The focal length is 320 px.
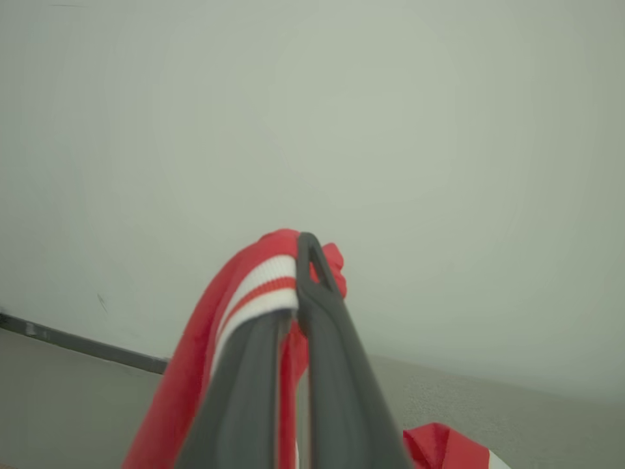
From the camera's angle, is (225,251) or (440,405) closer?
(440,405)

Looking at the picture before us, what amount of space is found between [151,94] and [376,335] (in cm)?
76.4

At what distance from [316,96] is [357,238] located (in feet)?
1.011

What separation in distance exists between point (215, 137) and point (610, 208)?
2.728ft

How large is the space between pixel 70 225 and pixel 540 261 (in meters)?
1.116

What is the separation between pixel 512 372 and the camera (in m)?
0.812

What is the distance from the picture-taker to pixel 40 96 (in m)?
0.695

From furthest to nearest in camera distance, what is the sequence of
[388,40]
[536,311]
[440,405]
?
[536,311], [388,40], [440,405]

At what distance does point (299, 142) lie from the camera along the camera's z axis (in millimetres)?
698

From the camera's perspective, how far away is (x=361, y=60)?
25.64 inches

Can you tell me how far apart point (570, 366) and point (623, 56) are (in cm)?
66.4

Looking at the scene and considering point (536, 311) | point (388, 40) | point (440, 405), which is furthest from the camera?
point (536, 311)

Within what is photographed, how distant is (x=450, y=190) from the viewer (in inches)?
27.79

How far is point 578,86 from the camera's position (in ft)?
2.108

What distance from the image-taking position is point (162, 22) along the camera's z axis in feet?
2.121

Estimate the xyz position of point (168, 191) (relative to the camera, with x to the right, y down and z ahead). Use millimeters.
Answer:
(-338, -103, 736)

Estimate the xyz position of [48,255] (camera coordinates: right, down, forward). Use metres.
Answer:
(-0.711, 0.052, 0.786)

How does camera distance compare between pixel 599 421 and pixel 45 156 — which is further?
pixel 45 156

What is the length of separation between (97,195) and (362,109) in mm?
646

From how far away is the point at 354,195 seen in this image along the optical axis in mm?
719

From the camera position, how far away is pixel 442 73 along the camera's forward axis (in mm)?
649

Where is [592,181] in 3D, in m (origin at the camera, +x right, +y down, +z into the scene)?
(0.553, -0.104, 0.686)
